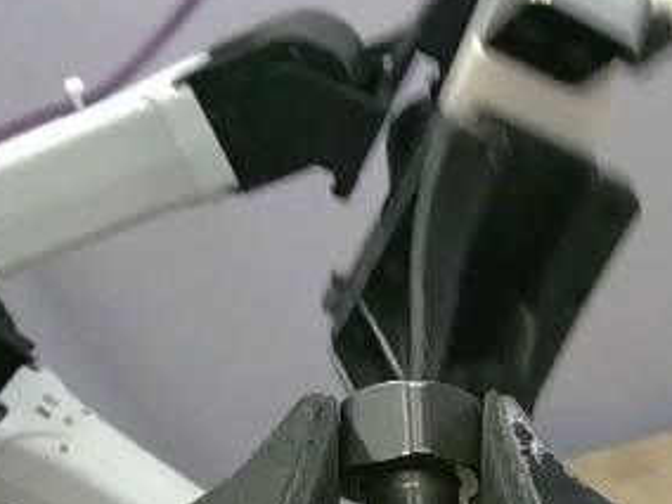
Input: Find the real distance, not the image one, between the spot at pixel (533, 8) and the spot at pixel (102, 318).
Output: 59.4 centimetres
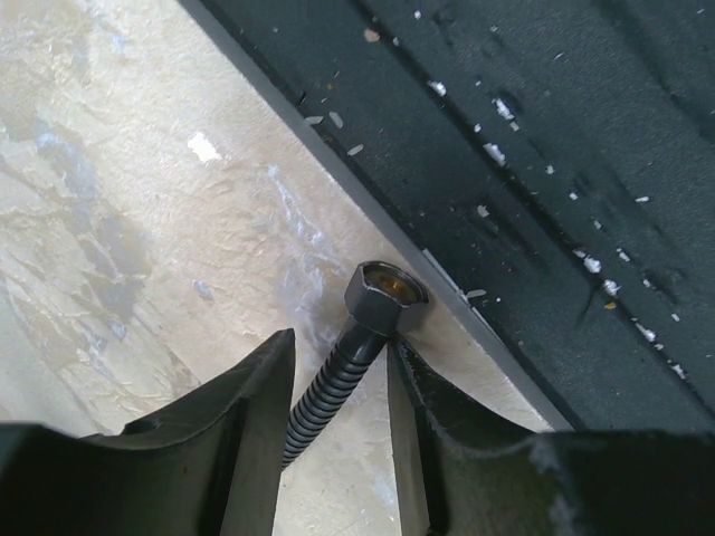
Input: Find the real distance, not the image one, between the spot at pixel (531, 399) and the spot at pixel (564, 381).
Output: 1.8 centimetres
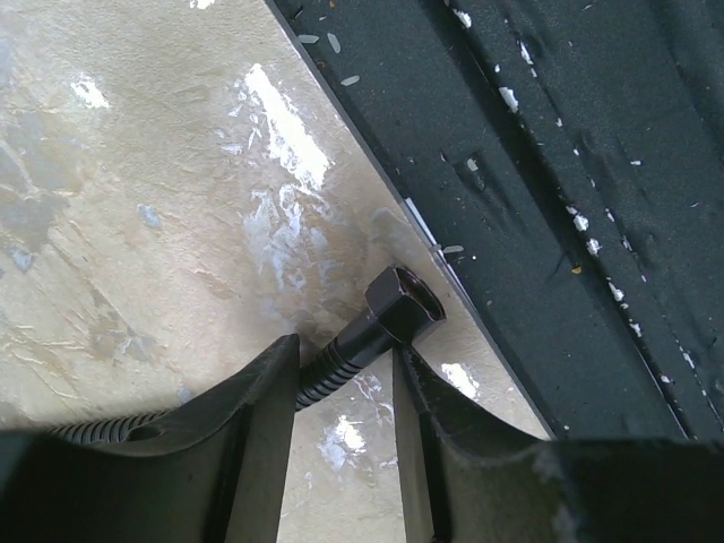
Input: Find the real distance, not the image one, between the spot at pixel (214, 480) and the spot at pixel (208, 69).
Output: 11.4 centimetres
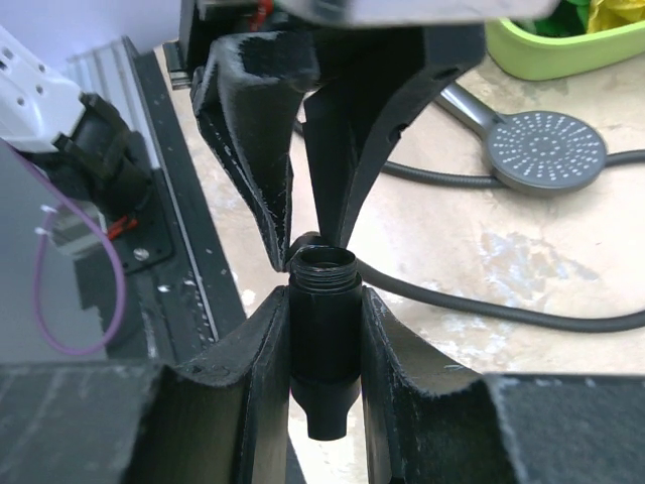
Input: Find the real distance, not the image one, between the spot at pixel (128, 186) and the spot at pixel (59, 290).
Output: 14.6 centimetres
